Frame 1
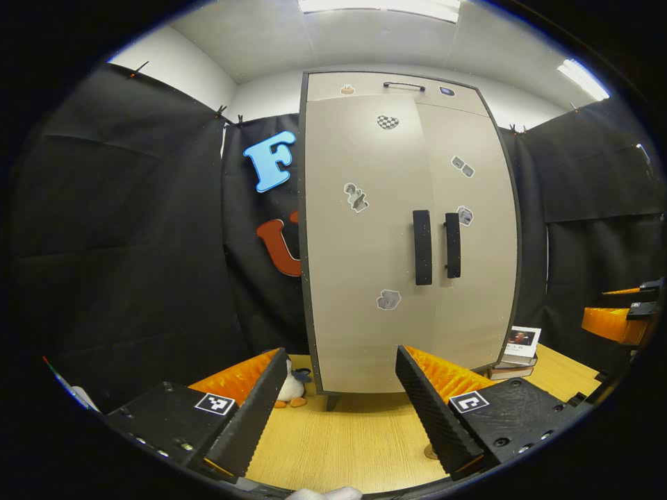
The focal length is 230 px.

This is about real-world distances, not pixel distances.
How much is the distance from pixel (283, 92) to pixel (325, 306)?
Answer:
Approximately 147.7 centimeters.
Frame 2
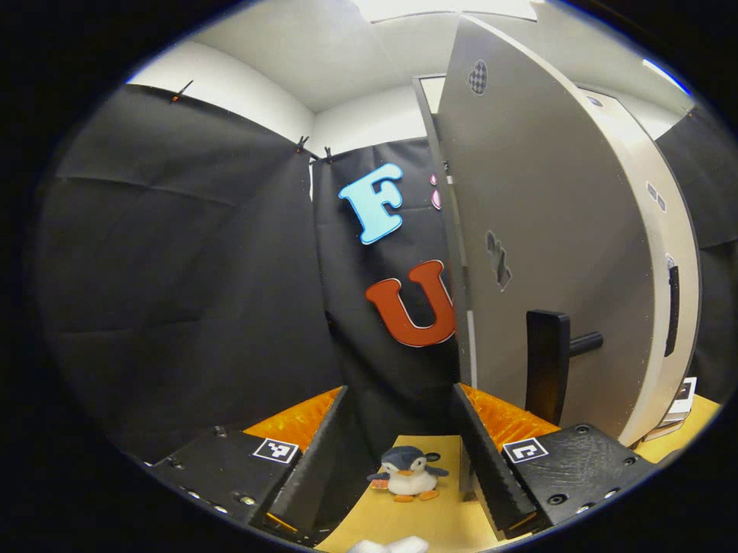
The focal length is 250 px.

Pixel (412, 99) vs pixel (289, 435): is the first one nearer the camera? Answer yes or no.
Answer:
No.
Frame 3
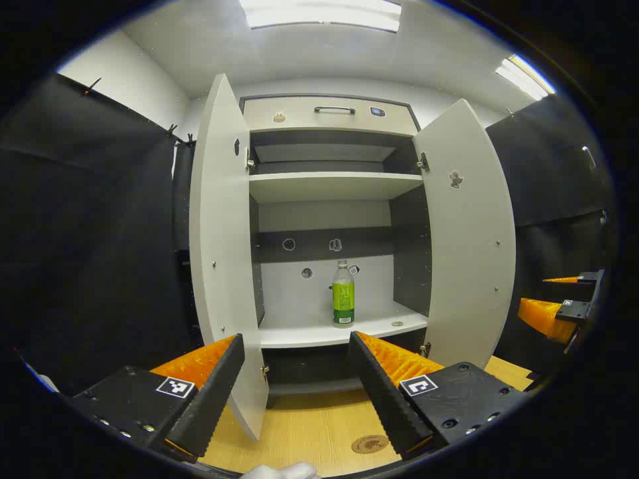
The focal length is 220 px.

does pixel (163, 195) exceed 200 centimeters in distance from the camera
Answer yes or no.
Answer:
No.
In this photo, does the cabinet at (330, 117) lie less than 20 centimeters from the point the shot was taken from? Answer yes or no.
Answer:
No.
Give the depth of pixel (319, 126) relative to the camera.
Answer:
Approximately 47.4 centimeters.
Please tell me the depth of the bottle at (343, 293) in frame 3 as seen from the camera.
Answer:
Approximately 53.5 centimeters.
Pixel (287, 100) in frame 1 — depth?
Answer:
Approximately 106.6 centimeters.
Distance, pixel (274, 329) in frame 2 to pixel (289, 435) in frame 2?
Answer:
Approximately 69.2 centimeters.
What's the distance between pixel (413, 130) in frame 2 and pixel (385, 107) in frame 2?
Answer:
Approximately 32.2 centimeters.
